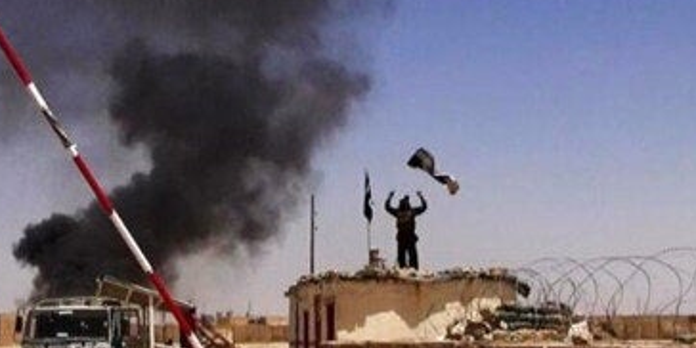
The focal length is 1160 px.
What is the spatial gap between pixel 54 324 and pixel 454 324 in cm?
1050

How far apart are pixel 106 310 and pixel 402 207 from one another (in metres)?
7.66

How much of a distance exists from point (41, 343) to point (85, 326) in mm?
1065

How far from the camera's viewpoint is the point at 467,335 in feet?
63.0

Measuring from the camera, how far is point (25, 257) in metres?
56.8

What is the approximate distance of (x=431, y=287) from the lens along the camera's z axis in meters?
21.1

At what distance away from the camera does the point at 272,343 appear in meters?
72.2

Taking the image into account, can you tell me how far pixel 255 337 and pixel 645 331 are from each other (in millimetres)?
48581

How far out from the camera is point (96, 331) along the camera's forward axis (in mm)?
26451

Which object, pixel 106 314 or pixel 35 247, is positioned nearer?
pixel 106 314

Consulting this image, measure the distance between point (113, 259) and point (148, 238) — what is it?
6.54ft

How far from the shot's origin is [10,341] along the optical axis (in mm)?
69612

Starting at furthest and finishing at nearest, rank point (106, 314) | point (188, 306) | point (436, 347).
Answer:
point (106, 314)
point (188, 306)
point (436, 347)

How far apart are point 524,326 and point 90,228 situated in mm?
38053

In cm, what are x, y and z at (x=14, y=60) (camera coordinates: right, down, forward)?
(-573, -196, 1956)

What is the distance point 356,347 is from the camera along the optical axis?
14.8 meters

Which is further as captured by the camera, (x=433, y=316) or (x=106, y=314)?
(x=106, y=314)

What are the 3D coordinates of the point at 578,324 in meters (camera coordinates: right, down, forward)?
(3.77, 2.47, 19.38)

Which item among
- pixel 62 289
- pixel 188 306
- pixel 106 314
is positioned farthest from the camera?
pixel 62 289

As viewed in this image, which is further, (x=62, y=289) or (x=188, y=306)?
(x=62, y=289)

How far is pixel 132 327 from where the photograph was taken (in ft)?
93.8

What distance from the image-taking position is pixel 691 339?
46.4 feet

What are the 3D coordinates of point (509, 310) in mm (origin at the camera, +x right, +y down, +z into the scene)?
(2813, 2390, 20522)
